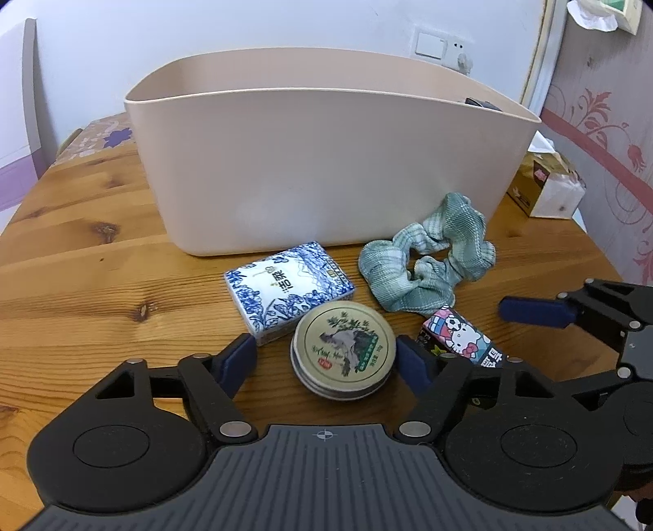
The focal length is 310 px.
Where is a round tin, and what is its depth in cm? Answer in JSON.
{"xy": [343, 343], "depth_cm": 13.6}
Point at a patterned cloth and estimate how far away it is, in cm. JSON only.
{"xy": [456, 225], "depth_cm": 17.3}
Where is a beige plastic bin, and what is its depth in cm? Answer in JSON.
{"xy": [264, 148], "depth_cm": 14.1}
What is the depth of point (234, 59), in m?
0.250
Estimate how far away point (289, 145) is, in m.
0.142
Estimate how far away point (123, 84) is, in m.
0.411
